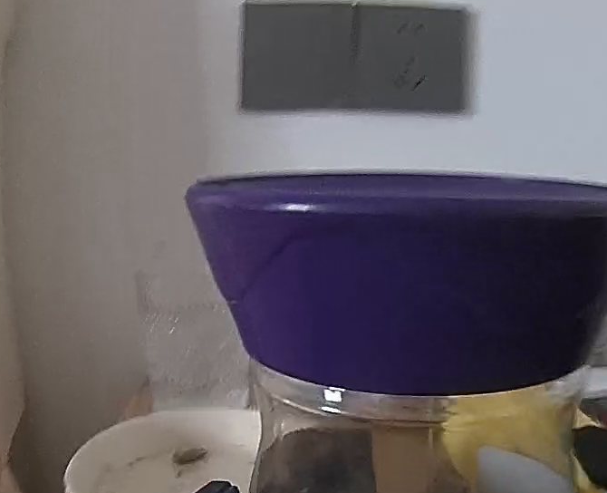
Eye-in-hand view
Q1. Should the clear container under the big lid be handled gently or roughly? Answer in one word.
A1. Gently

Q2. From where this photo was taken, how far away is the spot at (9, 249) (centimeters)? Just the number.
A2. 53

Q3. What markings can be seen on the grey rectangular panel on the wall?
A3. It has a few small dark marks on its right half.

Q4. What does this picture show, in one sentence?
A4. A clear container with a large purple lid stands in front of a pale wall with a grey panel, with a white round container at the lower left and something yellow at the lower right.

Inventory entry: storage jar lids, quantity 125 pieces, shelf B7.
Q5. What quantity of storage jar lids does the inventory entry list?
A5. The entry lists 125 pieces.

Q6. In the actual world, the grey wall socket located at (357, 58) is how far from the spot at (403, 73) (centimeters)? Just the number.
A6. 4

